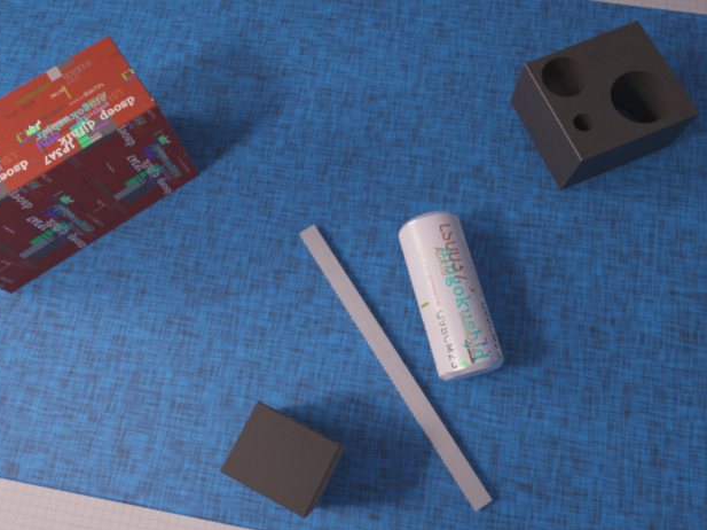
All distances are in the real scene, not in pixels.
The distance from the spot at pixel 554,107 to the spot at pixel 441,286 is 18.5 centimeters.
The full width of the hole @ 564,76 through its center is 4.0 centimeters.
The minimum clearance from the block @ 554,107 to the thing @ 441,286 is 10.6 centimeters.
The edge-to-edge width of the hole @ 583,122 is 1.7 centimeters.
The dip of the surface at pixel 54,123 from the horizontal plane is 0°.
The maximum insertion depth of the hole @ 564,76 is 2.2 centimeters.
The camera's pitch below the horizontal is 72°.
